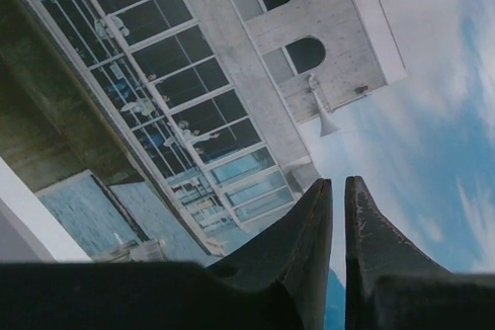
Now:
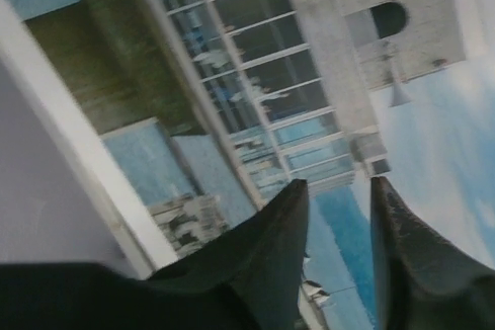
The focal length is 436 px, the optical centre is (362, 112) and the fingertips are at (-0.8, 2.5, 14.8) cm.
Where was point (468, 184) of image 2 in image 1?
[408, 203]
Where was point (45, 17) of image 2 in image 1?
out of view
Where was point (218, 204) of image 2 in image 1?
[164, 248]
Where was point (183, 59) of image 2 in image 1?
[111, 110]
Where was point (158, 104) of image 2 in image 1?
[90, 157]
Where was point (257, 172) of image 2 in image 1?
[199, 212]
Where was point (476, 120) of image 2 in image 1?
[406, 141]
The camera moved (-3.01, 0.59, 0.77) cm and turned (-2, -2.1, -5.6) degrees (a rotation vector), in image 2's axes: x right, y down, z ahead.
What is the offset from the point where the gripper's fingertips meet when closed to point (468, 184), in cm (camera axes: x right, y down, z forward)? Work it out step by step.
Same point in image 1: (408, 203)
Lens distortion: small
Corrected for the turn = (408, 203) rotated by (2, 2.1, 5.6) degrees = (415, 192)
Shift in x = 415 - 468 = -53 px
Pixels from centre = 415 - 362 = 53 px
Depth = (focal length · move right - pixels from centre · move ahead) / shift = (436 · (-3.01) - 53 · 0.77) / (-53) = (-1312.36 - 40.81) / (-53) = -1353.17 / (-53) = 25.5 cm
Right of the camera = (x - centre x) · depth / focal length = (468 - 362) · 25.5 / 436 = 6.2 cm
Down from the camera = (y - centre y) · depth / focal length = (184 - 112) · 25.5 / 436 = 4.2 cm
From the fingertips = (right, down, depth) - fingertips = (6.2, 4.2, 25.5) - (-0.8, 2.5, 14.8) = (7.0, 1.7, 10.7) cm
Is that point where the fingertips would close? no
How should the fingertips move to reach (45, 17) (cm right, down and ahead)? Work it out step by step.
Same point in image 1: out of view, so can't triangulate
Depth ≈ 20.6 cm
Right of the camera ≈ -15.2 cm
Down from the camera ≈ -4.6 cm
From the fingertips = (right, down, depth) - fingertips = (-15.2, -4.6, 20.6) - (-0.8, 2.5, 14.8) = (-14.4, -7.1, 5.8) cm
Is that point where the fingertips would close? no
